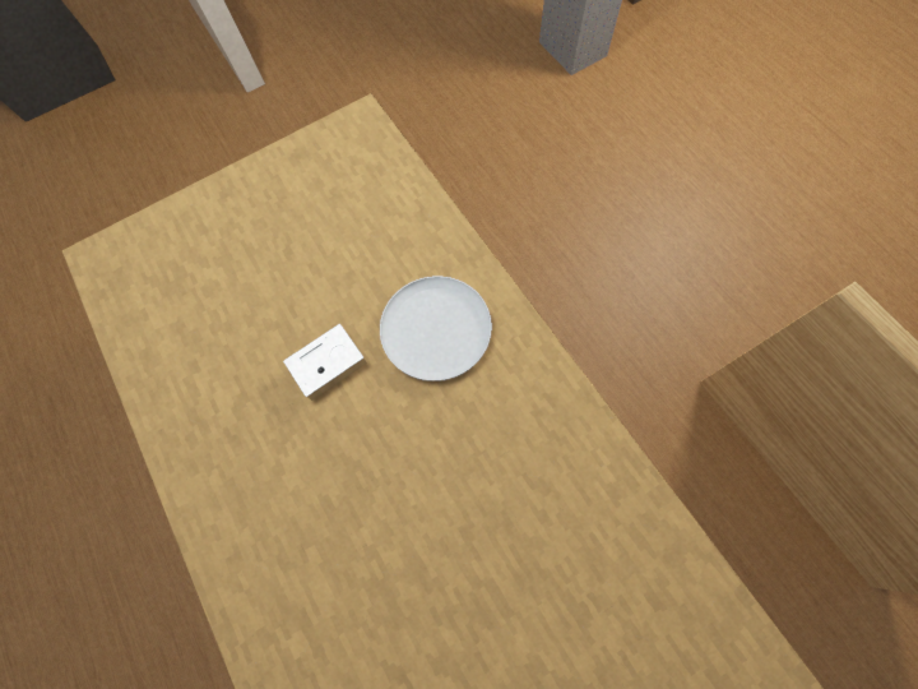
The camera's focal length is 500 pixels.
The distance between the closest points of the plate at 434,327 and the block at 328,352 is 4.7 centimetres.
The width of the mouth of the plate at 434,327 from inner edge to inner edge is 24.8 centimetres.
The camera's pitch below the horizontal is 70°.
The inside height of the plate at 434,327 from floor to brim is 1.8 centimetres.
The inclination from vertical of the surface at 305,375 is 90°.
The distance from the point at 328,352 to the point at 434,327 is 24.2 centimetres.
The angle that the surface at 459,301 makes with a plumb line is 89°.
